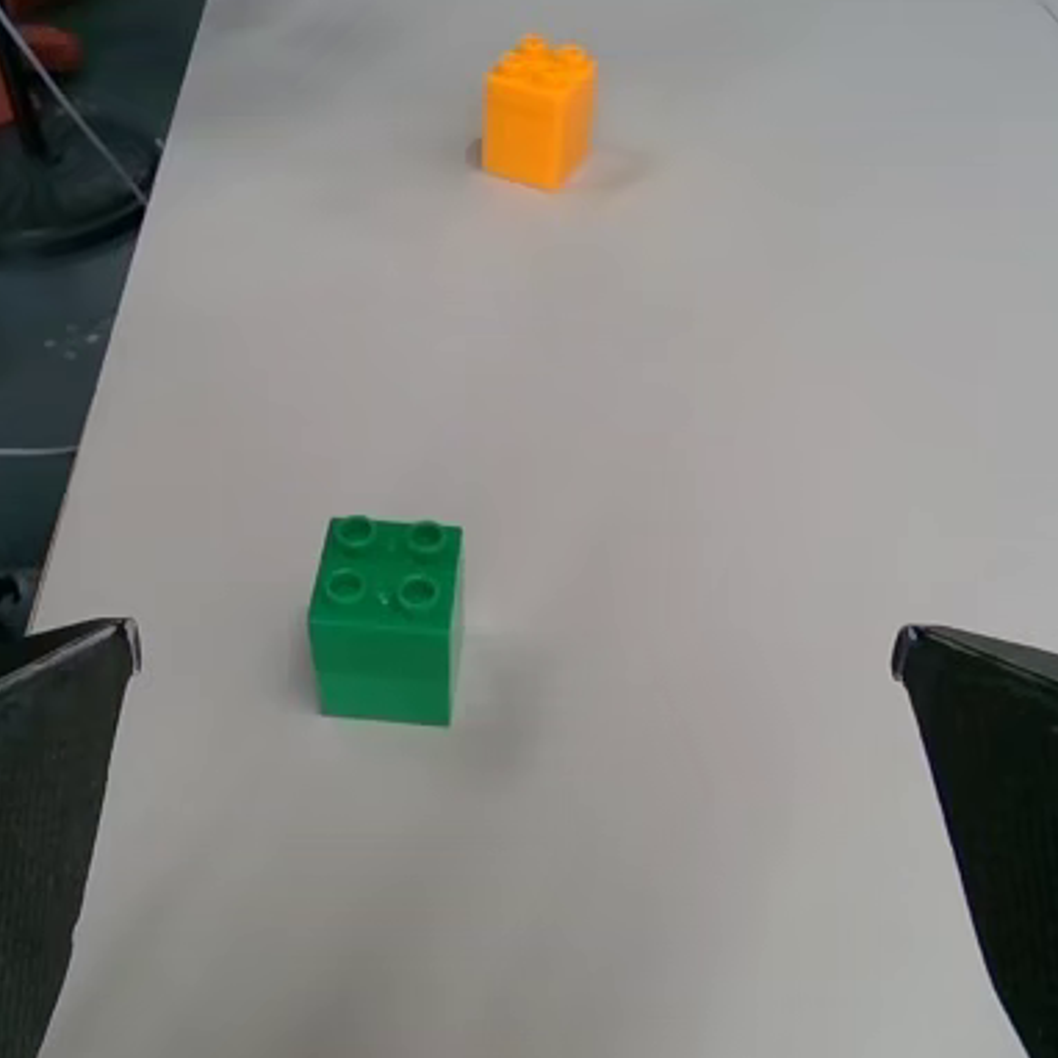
the green cube seen at (383, 621) longest dimension: 45 mm
width (the green cube seen at (383, 621)): 32 mm
true width of the orange-yellow cube seen at (535, 90): 40 mm
the orange-yellow cube seen at (535, 90) camera depth: 379 mm
dist the green cube seen at (383, 621) to the orange-yellow cube seen at (535, 90): 240 mm
the green cube seen at (383, 621) depth from viewpoint: 225 mm
